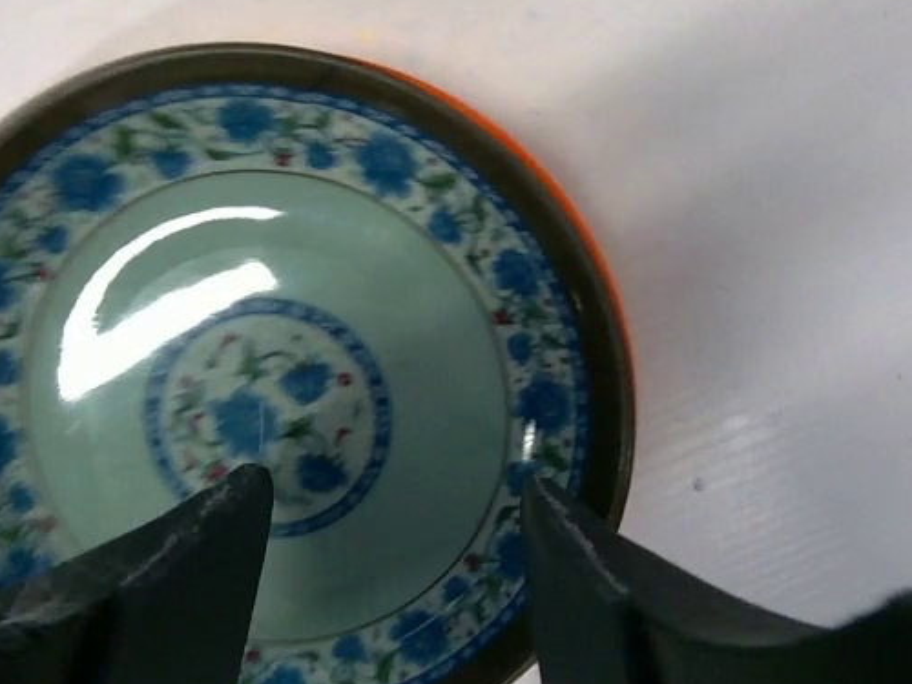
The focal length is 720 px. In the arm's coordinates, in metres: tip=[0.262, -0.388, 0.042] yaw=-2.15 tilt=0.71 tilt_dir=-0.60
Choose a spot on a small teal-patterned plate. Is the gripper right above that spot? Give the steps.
Small teal-patterned plate: at (210, 265)
Spot straight below the gripper: (391, 474)
Error right in the image ≈ -0.040 m
Error up in the image ≈ 0.046 m
Image right, in the arm's axes = (cos(yaw), sin(yaw)) = (cos(-2.15), sin(-2.15)) = (-0.547, -0.837)
Image up, in the arm's axes = (-sin(yaw), cos(yaw)) = (0.837, -0.547)
Move = error right * image right + error up * image up = -0.040 * (-0.547, -0.837) + 0.046 * (0.837, -0.547) = (0.060, 0.008) m
Target = tip + move = (0.262, -0.388) + (0.060, 0.008) = (0.322, -0.380) m
Distance to move = sqrt(0.060^2 + 0.008^2) = 0.061 m
Lined up (within 0.02 m)? 0.061 >= 0.02, so no
